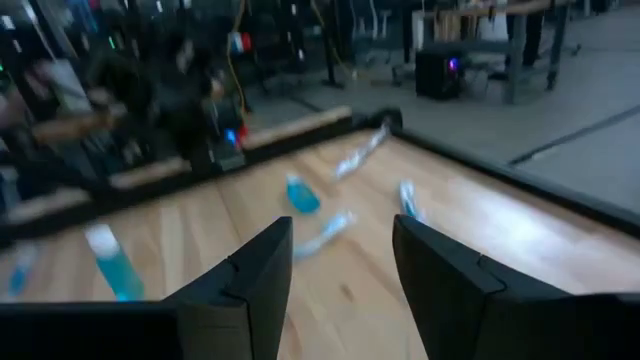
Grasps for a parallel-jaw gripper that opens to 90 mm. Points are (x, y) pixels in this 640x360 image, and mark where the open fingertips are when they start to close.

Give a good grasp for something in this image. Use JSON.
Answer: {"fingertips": [[277, 205], [315, 186]]}

